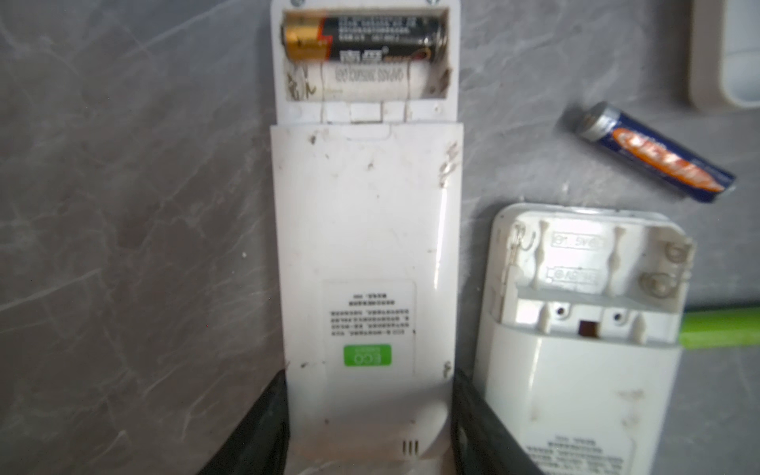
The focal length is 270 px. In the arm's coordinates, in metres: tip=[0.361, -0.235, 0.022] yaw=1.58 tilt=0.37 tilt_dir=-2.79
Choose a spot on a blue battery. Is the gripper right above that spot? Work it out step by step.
Blue battery: pixel (608, 127)
Where the gripper would land: (368, 387)
Offset right in the image ≈ 0.070 m
Offset up in the image ≈ 0.081 m
Image right, in the arm's axes = (cos(yaw), sin(yaw)) = (cos(1.58), sin(1.58)) = (-0.009, 1.000)
Image up, in the arm's axes = (-sin(yaw), cos(yaw)) = (-1.000, -0.009)
Move = offset right × image right + offset up × image up = 0.070 × (-0.009, 1.000) + 0.081 × (-1.000, -0.009) = (-0.082, 0.069) m
New position = tip + move = (0.361, -0.235) + (-0.082, 0.069) = (0.279, -0.166) m
Length of the move = √((-0.082)² + 0.069²) = 0.107 m
Lined up (within 0.02 m)? 0.107 ≥ 0.02, so no
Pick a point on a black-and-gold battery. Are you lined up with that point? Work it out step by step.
Black-and-gold battery: pixel (346, 38)
Where the gripper would land: (368, 387)
Offset right in the image ≈ -0.005 m
Offset up in the image ≈ 0.104 m
Image right, in the arm's axes = (cos(yaw), sin(yaw)) = (cos(1.58), sin(1.58)) = (-0.009, 1.000)
Image up, in the arm's axes = (-sin(yaw), cos(yaw)) = (-1.000, -0.009)
Move = offset right × image right + offset up × image up = -0.005 × (-0.009, 1.000) + 0.104 × (-1.000, -0.009) = (-0.104, -0.006) m
New position = tip + move = (0.361, -0.235) + (-0.104, -0.006) = (0.257, -0.241) m
Length of the move = √((-0.104)² + (-0.006)²) = 0.104 m
Lined up (within 0.02 m)? 0.104 ≥ 0.02, so no
